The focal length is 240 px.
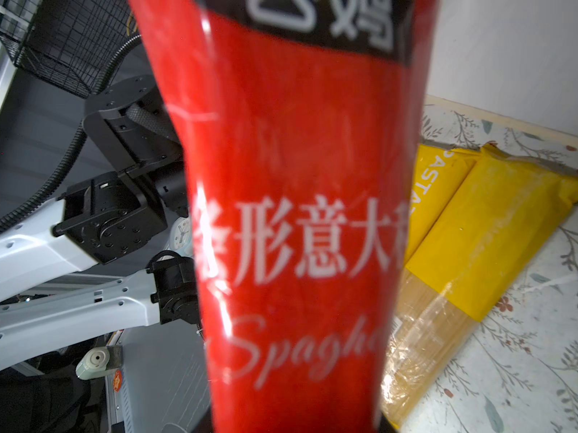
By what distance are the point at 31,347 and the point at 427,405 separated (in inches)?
17.66

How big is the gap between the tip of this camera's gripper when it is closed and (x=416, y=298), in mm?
210

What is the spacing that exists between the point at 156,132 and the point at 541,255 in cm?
36.5

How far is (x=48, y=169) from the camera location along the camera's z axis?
0.478 m

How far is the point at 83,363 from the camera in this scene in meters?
0.656

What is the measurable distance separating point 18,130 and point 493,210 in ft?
2.308

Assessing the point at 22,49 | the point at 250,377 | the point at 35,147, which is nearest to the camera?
the point at 250,377

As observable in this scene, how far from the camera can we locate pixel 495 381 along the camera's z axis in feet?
0.733

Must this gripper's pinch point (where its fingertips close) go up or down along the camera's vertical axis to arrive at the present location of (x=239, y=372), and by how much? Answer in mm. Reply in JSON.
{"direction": "up", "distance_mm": 19}

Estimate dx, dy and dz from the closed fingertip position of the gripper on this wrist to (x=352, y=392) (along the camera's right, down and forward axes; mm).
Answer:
(11, -11, -40)

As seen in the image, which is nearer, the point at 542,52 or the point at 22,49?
the point at 542,52

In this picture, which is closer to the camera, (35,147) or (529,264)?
(529,264)

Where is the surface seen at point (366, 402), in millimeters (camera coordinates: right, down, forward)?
(19, 42, 59)

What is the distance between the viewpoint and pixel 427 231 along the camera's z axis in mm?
270

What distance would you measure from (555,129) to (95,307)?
0.505m

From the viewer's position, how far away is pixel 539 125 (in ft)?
0.633

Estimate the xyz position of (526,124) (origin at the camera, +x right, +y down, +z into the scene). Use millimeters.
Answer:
(203, -73, 199)

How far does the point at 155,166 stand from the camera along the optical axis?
0.229 metres

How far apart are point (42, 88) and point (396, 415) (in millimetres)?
676

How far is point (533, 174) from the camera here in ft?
0.709

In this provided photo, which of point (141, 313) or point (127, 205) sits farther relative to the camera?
point (141, 313)

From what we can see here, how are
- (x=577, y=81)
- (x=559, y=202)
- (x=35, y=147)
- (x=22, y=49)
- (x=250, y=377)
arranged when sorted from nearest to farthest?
(x=250, y=377), (x=577, y=81), (x=559, y=202), (x=22, y=49), (x=35, y=147)

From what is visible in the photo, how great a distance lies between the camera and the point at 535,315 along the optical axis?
0.706 feet

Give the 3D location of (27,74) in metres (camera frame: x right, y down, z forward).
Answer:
(-0.422, -0.214, 0.402)

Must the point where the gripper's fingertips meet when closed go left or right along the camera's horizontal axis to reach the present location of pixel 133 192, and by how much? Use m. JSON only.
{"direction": "left", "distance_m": 0.155}

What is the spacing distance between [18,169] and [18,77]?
0.493ft

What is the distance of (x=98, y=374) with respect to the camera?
0.684 metres
